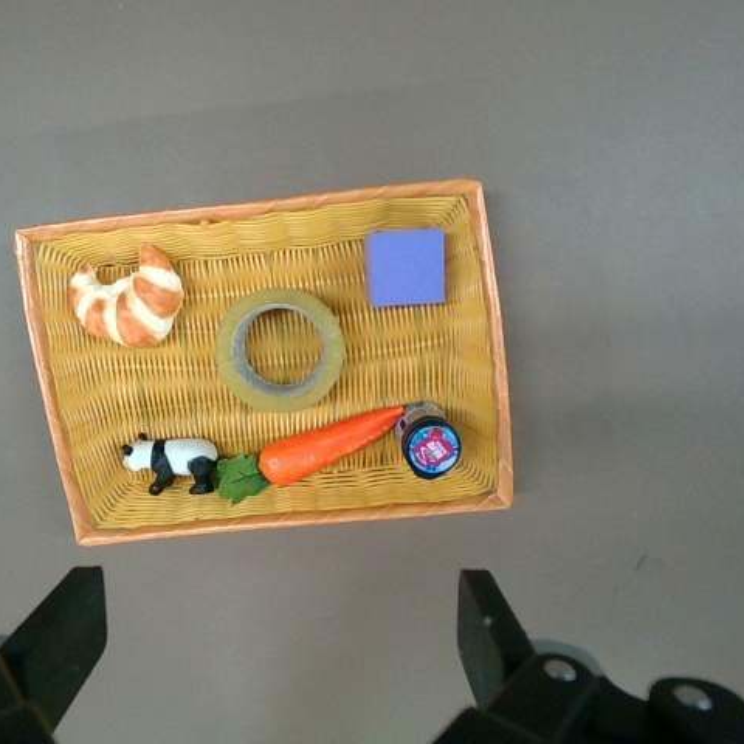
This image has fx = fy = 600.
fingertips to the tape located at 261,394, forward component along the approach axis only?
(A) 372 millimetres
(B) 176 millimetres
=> (A)
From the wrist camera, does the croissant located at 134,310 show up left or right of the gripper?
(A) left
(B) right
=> (A)
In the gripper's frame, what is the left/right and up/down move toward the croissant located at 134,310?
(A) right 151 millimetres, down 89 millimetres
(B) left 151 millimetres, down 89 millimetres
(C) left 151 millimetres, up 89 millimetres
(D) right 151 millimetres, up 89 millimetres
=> (C)
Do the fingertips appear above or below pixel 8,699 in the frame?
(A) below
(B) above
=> (B)
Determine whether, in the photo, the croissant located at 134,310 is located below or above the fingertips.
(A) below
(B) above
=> (B)
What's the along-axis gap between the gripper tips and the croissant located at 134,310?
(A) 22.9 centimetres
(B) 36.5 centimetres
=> (B)
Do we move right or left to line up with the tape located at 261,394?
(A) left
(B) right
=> (A)
